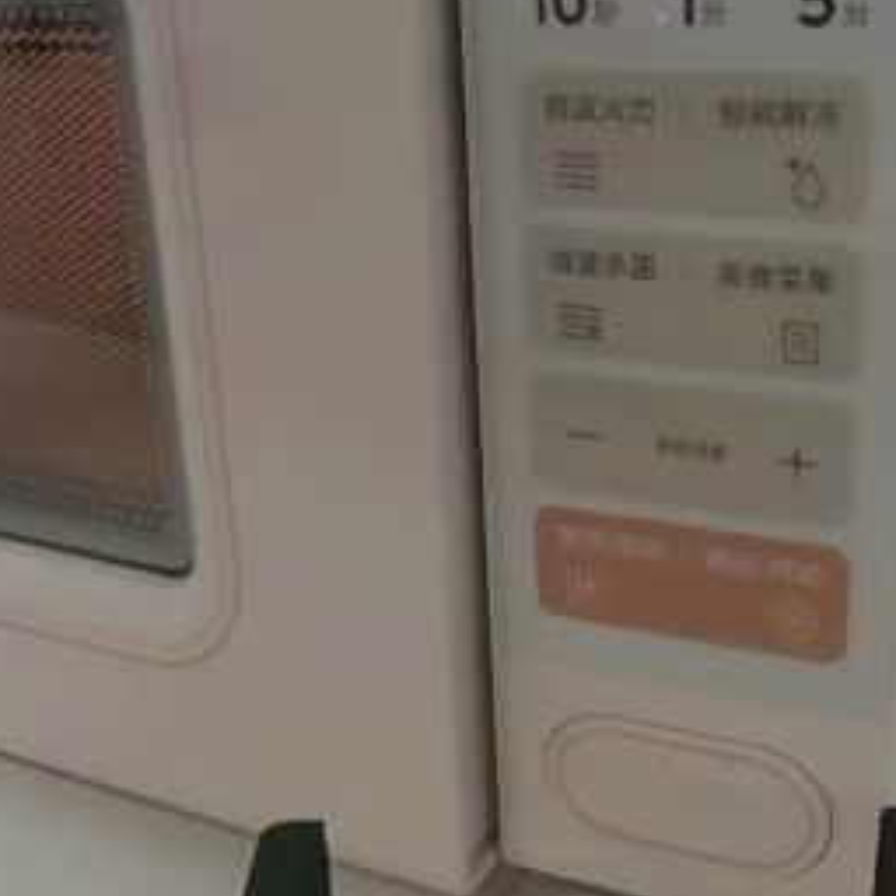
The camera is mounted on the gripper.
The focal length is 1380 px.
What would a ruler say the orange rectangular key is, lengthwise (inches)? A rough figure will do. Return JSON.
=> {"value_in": 2}
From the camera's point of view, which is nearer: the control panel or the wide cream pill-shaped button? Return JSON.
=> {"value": "control panel"}
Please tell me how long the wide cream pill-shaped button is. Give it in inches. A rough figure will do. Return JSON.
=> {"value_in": 2}
